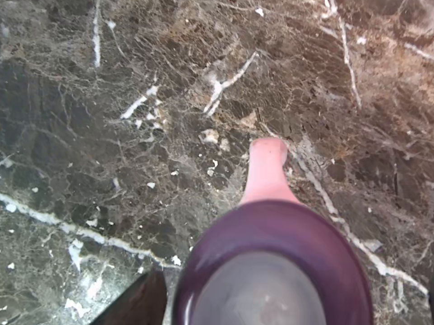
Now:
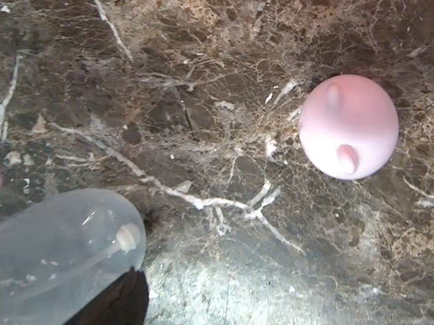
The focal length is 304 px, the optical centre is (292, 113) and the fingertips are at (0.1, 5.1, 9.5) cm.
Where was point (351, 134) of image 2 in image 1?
out of view
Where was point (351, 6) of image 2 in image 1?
out of view
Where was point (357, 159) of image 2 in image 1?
out of view
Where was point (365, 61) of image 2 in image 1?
out of view
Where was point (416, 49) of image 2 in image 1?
out of view
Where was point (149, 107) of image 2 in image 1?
[361, 155]
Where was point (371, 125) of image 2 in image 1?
out of view
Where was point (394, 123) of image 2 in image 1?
out of view
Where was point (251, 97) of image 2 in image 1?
out of view
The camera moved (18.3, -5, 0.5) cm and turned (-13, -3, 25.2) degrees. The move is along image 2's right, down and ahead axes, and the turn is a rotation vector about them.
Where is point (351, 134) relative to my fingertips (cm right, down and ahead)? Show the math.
Match in image 1: out of view, so can't triangulate
Depth ~ 17.5 cm
Right of the camera = (x - centre x) * depth / focal length = (351 - 292) * 17.5 / 304 = 3.4 cm
Down from the camera = (y - centre y) * depth / focal length = (134 - 113) * 17.5 / 304 = 1.2 cm
Offset = (right, down, depth) - fingertips = (3.4, 1.2, 17.5) - (0.1, 5.1, 9.5) = (3.3, -3.9, 8.0) cm
Between the fingers? no
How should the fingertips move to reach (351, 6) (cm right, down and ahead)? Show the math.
Match in image 1: out of view, so can't triangulate
Depth ~ 22.8 cm
Right of the camera ~ 4.5 cm
Down from the camera ~ -7.5 cm
Offset = (right, down, depth) - fingertips = (4.5, -7.5, 22.8) - (0.1, 5.1, 9.5) = (4.4, -12.6, 13.3) cm
Between the fingers? no
